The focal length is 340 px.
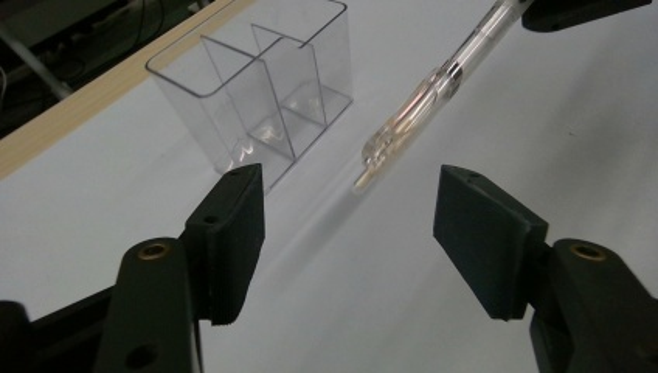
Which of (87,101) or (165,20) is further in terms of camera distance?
(165,20)

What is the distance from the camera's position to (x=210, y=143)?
232mm

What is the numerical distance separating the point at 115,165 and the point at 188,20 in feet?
0.879

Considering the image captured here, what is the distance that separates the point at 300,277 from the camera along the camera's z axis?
0.726ft

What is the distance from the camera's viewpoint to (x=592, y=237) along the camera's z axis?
21.1 centimetres

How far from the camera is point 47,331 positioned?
61mm

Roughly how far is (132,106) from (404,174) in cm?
28.1

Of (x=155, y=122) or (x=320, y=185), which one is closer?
(x=320, y=185)

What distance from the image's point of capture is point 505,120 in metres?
0.271

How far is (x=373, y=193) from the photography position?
0.249 m

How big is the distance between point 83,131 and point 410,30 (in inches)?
13.65

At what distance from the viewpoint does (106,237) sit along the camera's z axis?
25.8cm

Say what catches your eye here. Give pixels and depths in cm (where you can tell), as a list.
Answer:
- clear divided organizer (256, 86)
- pen (435, 86): 13.6 cm

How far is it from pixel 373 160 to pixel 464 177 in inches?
2.01

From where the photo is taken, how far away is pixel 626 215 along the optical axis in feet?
0.709

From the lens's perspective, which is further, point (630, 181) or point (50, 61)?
point (50, 61)

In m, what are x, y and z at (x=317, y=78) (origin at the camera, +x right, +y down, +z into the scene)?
(-0.009, -0.078, 0.242)

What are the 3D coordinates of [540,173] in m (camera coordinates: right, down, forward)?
(0.152, -0.010, 0.241)
